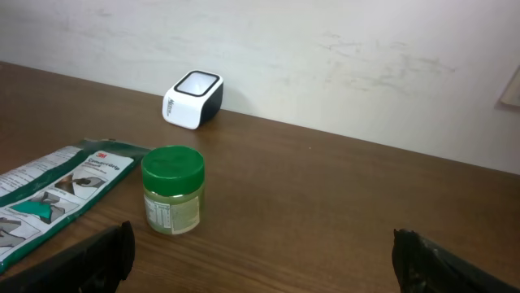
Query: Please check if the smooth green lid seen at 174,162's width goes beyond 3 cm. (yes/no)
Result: yes
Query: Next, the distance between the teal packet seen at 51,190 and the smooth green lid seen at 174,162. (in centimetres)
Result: 16.6 cm
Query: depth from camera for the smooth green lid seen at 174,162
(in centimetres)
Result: 28.3 cm
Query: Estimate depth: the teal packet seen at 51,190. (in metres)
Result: 0.314 m
